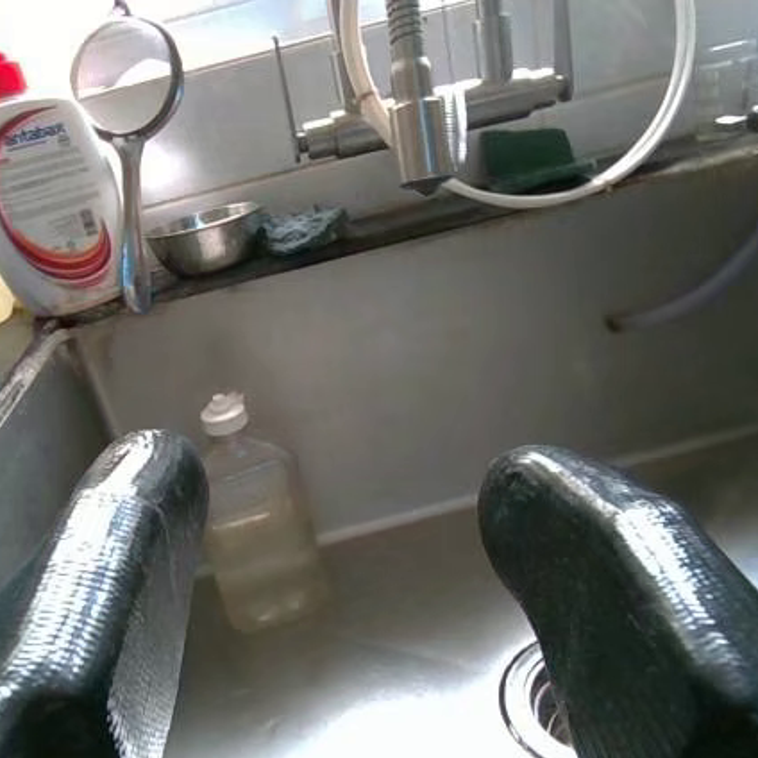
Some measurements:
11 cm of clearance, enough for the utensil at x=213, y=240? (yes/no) Yes.
